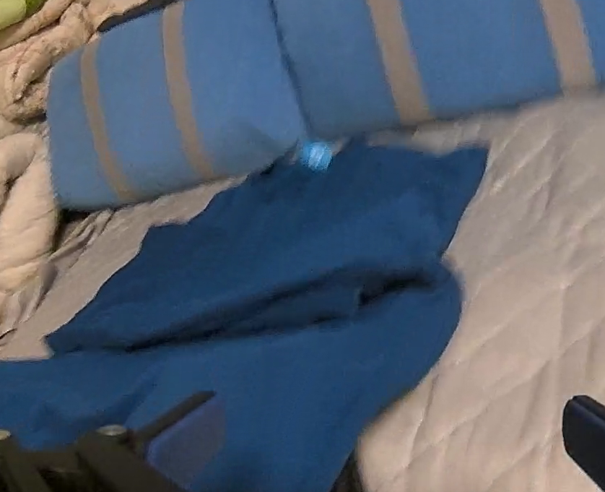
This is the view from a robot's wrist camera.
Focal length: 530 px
- the surface at (x=346, y=253) distance from viewpoint (millimetres): 466
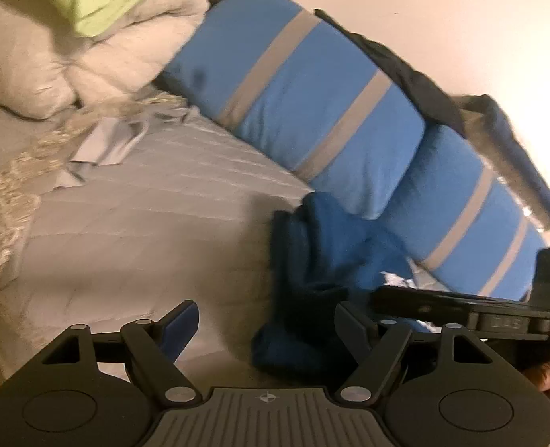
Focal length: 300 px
- the surface at (x=41, y=252) distance from viewpoint (millimetres): 188
